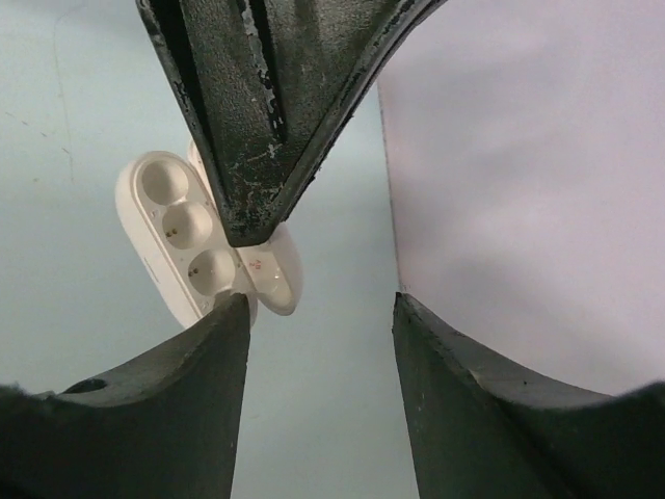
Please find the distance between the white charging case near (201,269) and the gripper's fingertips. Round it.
approx 0.04 metres
